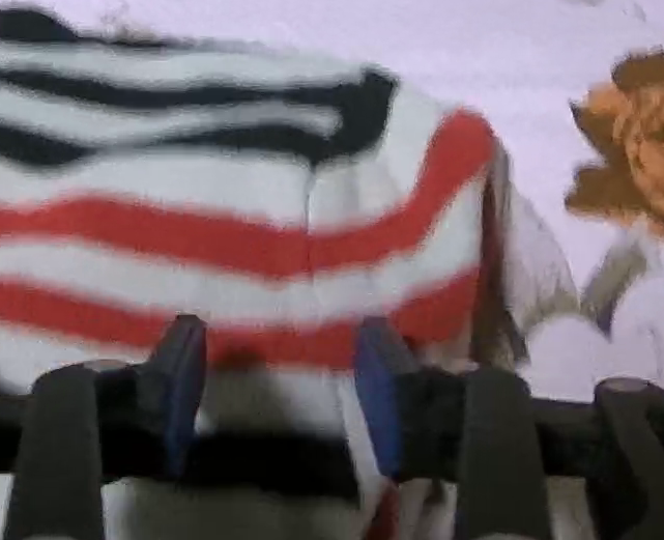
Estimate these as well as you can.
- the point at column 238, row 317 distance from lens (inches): 7.6
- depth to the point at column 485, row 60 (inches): 12.5
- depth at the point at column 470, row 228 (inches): 8.4
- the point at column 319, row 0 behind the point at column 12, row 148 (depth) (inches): 4.6
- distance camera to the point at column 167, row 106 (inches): 10.2
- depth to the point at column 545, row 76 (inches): 12.1
